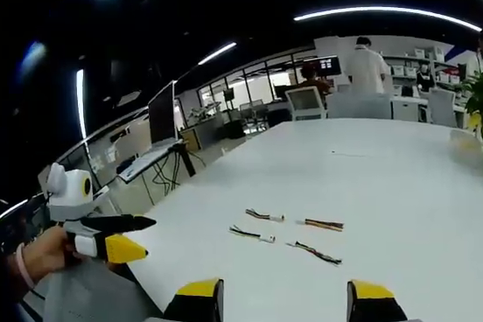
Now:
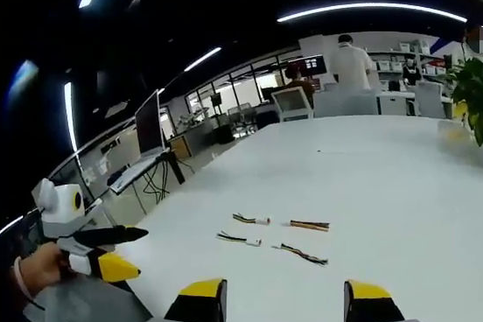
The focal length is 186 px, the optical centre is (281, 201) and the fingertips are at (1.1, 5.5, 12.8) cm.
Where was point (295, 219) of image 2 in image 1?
[309, 218]
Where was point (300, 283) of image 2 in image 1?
[313, 281]
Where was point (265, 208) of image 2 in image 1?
[278, 205]
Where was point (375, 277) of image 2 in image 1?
[382, 277]
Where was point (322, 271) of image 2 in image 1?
[334, 271]
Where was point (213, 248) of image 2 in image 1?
[225, 243]
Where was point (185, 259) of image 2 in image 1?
[195, 252]
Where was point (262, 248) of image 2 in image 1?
[276, 244]
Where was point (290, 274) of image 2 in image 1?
[303, 272]
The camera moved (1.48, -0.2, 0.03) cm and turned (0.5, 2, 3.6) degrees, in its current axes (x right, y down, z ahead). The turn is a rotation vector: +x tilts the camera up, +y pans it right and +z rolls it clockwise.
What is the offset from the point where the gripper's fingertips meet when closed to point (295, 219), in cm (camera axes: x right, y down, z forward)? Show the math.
Same point in image 1: (309, 218)
Lens distortion: small
With the camera's turn undone = (309, 218) rotated by (-0.5, -2, -3.6) degrees = (303, 218)
Disparity in x = 303 - 295 = 8 px, too small to triangulate
Depth by eye ≈ 32.6 cm
Right of the camera = (x - centre x) × depth / focal length = (295 - 281) × 32.6 / 186 = 2.5 cm
Down from the camera = (y - centre y) × depth / focal length = (219 - 201) × 32.6 / 186 = 3.2 cm
From the fingertips = (right, down, depth) - fingertips = (2.5, 3.2, 32.6) - (1.1, 5.5, 12.8) = (1.4, -2.3, 19.8) cm
Between the fingers? no
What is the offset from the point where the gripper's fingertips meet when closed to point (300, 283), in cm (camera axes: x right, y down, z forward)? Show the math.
Same point in image 1: (313, 281)
Lens distortion: too large to triangulate
Depth by eye ≈ 22.0 cm
Right of the camera ≈ 2.5 cm
Down from the camera ≈ 10.4 cm
From the fingertips = (right, down, depth) - fingertips = (2.5, 10.4, 22.0) - (1.1, 5.5, 12.8) = (1.4, 4.9, 9.2) cm
Between the fingers? no
